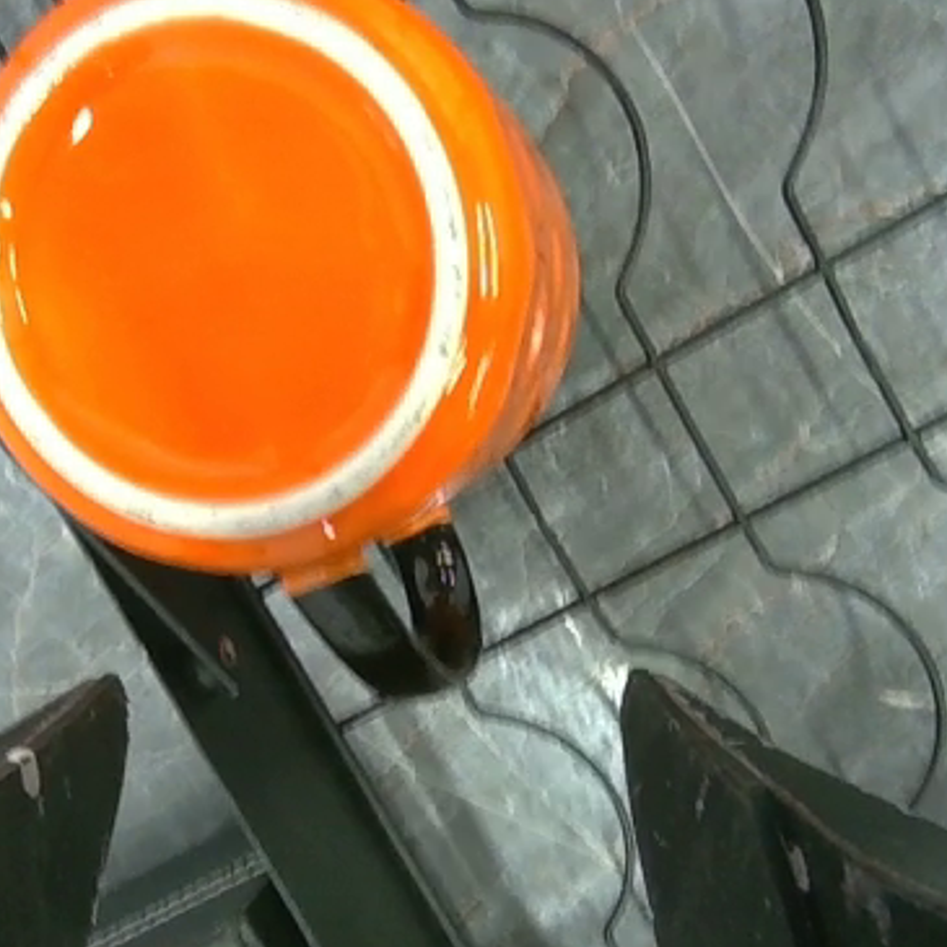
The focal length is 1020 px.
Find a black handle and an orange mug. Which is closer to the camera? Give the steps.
Black handle: pixel (429, 657), depth ≈ 17.1 cm
Orange mug: pixel (263, 245), depth ≈ 13.1 cm
Compare the depths: 13.1 < 17.1
Closer to the camera: orange mug
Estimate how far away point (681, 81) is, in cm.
21.2
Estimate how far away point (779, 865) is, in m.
0.087
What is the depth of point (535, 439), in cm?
23.5
